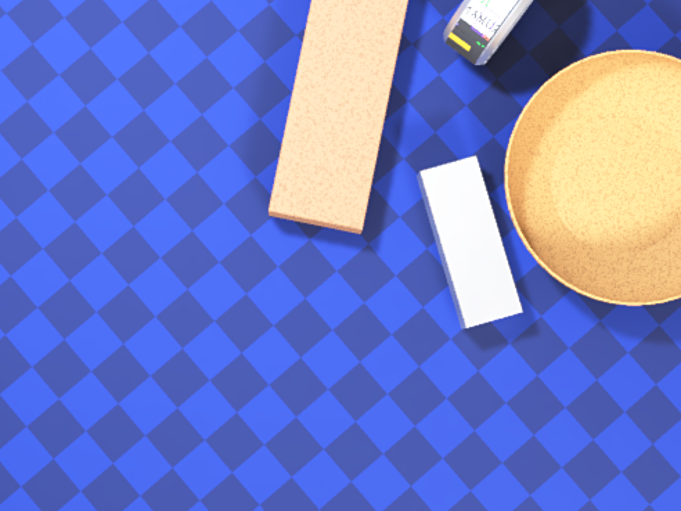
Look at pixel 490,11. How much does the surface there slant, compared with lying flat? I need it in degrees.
26
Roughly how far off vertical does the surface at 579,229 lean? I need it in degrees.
88
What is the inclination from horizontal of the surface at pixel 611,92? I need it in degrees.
32
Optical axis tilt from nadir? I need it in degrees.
5
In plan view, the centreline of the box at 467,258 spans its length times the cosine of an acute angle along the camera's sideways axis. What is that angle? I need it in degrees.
74
